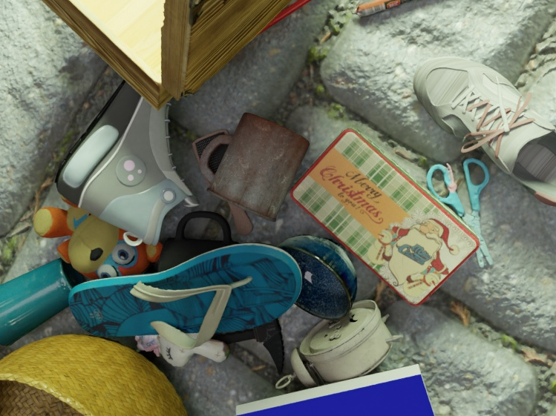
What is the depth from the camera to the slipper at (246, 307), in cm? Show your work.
Opposite edges: (81, 326), (301, 272)
Real span across the line of sight ≈ 25.8 cm
Span in pixels = sqrt((301 - 81)^2 + (326 - 272)^2) = 227 px
Focal length ≈ 680 px
Distance from the camera = focal length * real span / span in pixels = 680 * 25.8 / 227 = 77.3 cm
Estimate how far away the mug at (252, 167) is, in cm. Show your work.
Opposite edges: (196, 141), (292, 185)
Real span across the line of sight ≈ 12.5 cm
Span in pixels = sqrt((292 - 196)^2 + (185 - 141)^2) = 106 px
Distance from the camera = focal length * real span / span in pixels = 680 * 12.5 / 106 = 80.2 cm
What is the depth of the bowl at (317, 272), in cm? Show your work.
Opposite edges: (320, 237), (320, 318)
Real span across the line of sight ≈ 9.6 cm
Span in pixels = 318 - 237 = 81 px
Distance from the camera = focal length * real span / span in pixels = 680 * 9.6 / 81 = 80.6 cm
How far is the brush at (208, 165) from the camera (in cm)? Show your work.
Opposite edges: (216, 130), (240, 234)
Real span across the line of sight ≈ 13.4 cm
Span in pixels = sqrt((240 - 216)^2 + (234 - 130)^2) = 107 px
Distance from the camera = focal length * real span / span in pixels = 680 * 13.4 / 107 = 85.2 cm
